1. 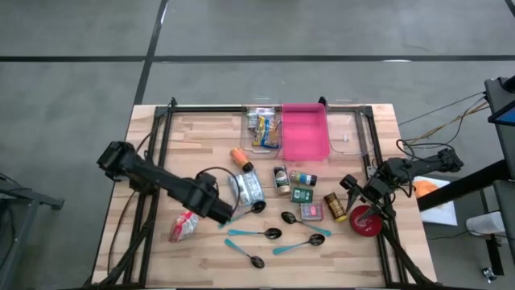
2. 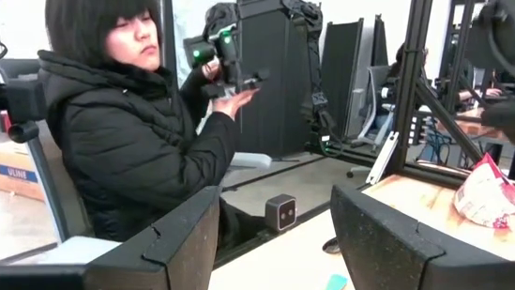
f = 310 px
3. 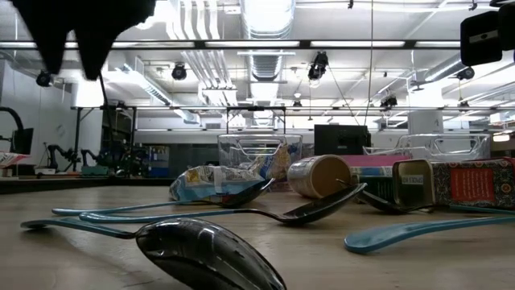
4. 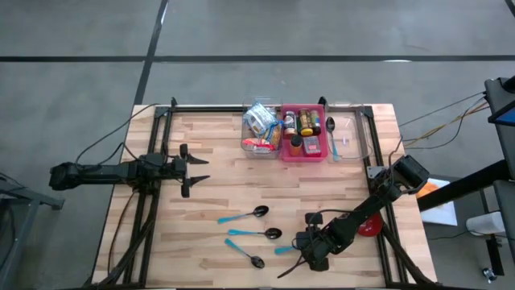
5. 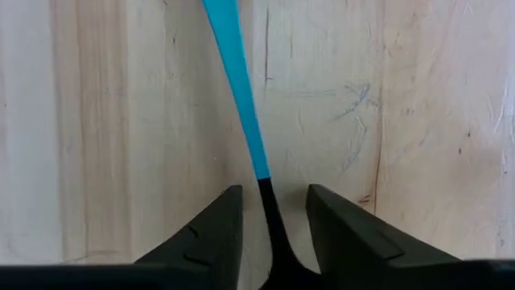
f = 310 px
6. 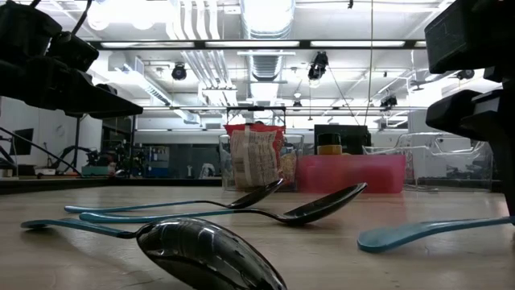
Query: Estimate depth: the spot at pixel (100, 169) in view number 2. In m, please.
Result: 0.526 meters.
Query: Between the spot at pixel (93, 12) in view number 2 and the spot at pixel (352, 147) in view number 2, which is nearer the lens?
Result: The spot at pixel (93, 12) in view number 2.
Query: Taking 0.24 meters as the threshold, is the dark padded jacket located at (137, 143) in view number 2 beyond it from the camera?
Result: Yes.
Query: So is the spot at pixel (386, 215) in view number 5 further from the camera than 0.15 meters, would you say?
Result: No.
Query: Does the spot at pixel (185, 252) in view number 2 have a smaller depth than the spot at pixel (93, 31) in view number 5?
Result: Yes.
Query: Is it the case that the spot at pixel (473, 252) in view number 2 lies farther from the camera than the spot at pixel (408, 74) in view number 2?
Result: No.
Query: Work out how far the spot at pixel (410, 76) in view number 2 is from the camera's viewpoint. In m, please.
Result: 0.748 meters.
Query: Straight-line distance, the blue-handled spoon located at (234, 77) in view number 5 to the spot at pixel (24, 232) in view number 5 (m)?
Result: 0.096 meters.
